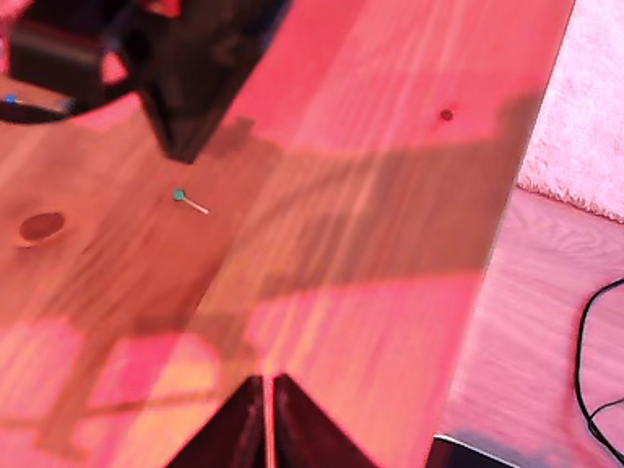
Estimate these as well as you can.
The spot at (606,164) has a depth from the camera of 1.28 meters.
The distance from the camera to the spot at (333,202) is 0.28 meters.
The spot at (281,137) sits 0.29 meters from the camera.
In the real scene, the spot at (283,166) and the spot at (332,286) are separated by 0.05 meters, point to point.
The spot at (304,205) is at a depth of 0.27 meters.
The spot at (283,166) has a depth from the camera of 0.28 meters.
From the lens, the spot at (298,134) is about 0.29 meters away.
